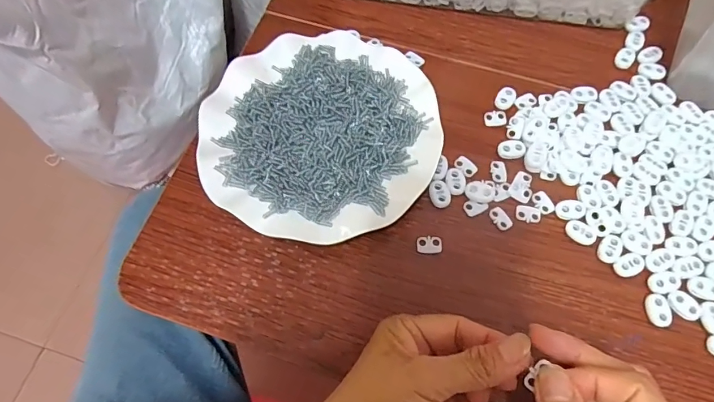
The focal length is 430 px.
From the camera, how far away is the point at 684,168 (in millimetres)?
335

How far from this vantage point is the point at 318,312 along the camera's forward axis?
0.30 metres

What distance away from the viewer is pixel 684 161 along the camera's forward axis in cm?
33.8

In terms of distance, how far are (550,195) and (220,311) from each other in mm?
265

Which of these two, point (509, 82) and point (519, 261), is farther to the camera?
point (509, 82)

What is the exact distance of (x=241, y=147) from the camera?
0.34 metres

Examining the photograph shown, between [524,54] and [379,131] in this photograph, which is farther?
[524,54]

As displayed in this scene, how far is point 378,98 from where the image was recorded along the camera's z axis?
35.1cm

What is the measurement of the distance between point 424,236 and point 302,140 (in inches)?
4.84

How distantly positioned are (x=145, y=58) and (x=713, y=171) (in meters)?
0.70

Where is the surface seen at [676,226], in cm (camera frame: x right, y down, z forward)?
(24.3, 2.0, 31.8)

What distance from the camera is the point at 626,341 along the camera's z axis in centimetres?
29.1

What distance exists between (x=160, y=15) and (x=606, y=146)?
642mm

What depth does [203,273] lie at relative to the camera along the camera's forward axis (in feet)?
1.04

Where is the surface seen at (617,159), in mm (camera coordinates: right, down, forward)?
(210, -33, 340)

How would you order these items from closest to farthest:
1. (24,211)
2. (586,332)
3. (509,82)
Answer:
(586,332)
(509,82)
(24,211)

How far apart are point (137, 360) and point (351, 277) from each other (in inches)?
9.11

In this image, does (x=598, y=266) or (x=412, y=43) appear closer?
(x=598, y=266)

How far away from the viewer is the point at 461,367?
0.21 metres

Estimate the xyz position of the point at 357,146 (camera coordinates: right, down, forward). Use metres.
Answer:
(0.001, -0.043, 0.337)

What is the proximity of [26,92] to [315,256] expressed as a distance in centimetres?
47.9

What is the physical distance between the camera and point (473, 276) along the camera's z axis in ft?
1.02

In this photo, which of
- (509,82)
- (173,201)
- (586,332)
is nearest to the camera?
(586,332)
